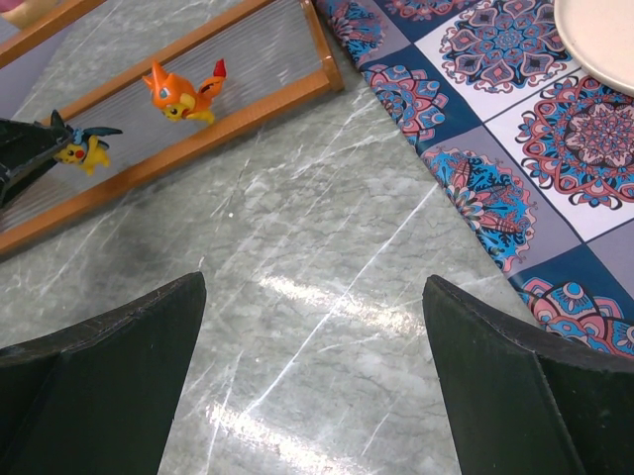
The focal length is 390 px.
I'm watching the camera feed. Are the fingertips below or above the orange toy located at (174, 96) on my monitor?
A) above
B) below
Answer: B)
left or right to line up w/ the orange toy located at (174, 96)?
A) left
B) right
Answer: A)
